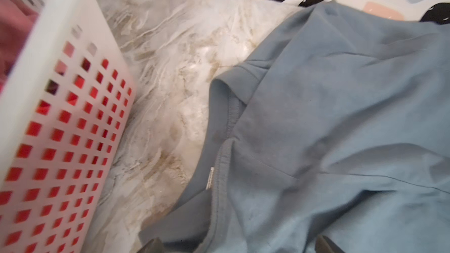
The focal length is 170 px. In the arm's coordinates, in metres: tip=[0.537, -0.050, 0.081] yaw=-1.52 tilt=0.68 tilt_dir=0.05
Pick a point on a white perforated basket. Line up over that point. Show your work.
White perforated basket: pixel (52, 70)
Spot straight below the gripper: (238, 230)
Offset right in the image ≈ -0.084 m
Offset up in the image ≈ 0.079 m
Image right, in the arm's axes = (cos(yaw), sin(yaw)) = (cos(-1.52), sin(-1.52)) = (0.051, -0.999)
Image up, in the arm's axes = (-sin(yaw), cos(yaw)) = (0.999, 0.051)
Move = offset right × image right + offset up × image up = -0.084 × (0.051, -0.999) + 0.079 × (0.999, 0.051) = (0.075, 0.088) m
Goal = tip + move = (0.537, -0.050) + (0.075, 0.088) = (0.612, 0.038) m
Distance to move = √(0.075² + 0.088²) = 0.116 m
Lined up already (within 0.02 m)? 0.116 ≥ 0.02, so no
